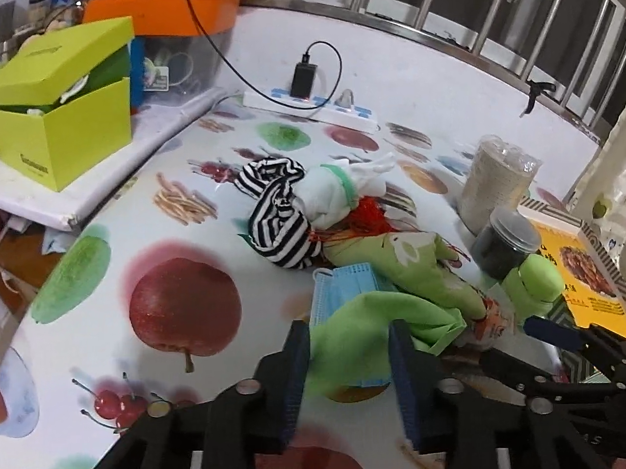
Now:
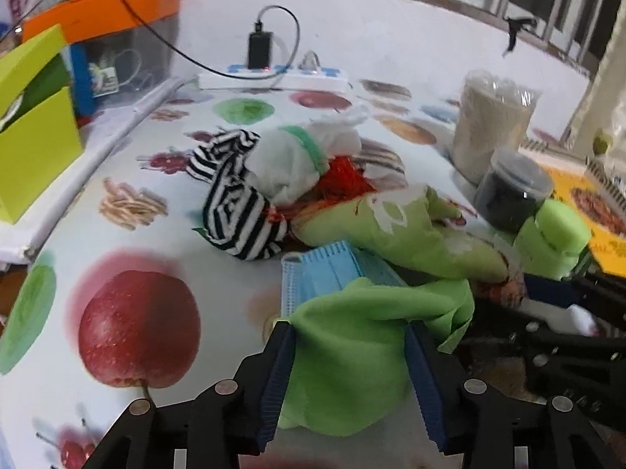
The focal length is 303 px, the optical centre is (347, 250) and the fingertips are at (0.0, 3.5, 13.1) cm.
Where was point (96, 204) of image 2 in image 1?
[151, 195]
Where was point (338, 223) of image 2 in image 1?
[364, 251]
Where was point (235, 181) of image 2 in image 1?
[284, 202]
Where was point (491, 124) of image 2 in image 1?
[496, 185]
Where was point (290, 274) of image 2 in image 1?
[320, 284]
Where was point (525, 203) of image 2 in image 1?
[514, 255]
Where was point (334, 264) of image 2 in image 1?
[359, 281]
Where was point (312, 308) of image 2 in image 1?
[337, 314]
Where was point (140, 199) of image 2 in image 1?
[192, 199]
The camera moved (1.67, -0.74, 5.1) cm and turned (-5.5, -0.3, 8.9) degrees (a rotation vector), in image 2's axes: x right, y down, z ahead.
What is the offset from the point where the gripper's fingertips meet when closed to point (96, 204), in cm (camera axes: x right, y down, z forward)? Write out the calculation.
In image 1: (151, 195)
Lens distortion: too large to triangulate
Depth by eye ≈ 19.0 cm
Right of the camera ≈ -21.4 cm
Down from the camera ≈ -4.0 cm
Offset = (right, down, depth) − fingertips = (-21.4, -4.0, 19.0) − (0.0, 3.5, 13.1) = (-21.4, -7.5, 5.9) cm
Would closing now pinch that exact spot? no
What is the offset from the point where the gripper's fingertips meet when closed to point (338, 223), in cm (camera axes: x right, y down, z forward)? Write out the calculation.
In image 1: (364, 251)
Lens distortion: small
Without the rotation = (364, 251) rotated by (5.5, 0.3, -8.9) degrees = (363, 219)
Shift in x = 363 − 338 = 25 px
Pixels from centre = 363 − 347 = 16 px
Depth = (focal length × move right − pixels from centre × move ahead) ÷ shift = (303 × 1.67 − 16 × 5.1) ÷ 25 = (506.01 − 81.6) ÷ 25 = 424.41 ÷ 25 = 17.0 cm
Right of the camera = (x − centre x) × depth ÷ focal length = (338 − 347) × 17.0 ÷ 303 = -0.5 cm
Down from the camera = (y − centre y) × depth ÷ focal length = (223 − 250) × 17.0 ÷ 303 = -1.5 cm
Offset = (right, down, depth) − fingertips = (-0.5, -1.5, 17.0) − (0.0, 3.5, 13.1) = (-0.5, -5.0, 3.9) cm
Would closing now pinch that exact spot? no
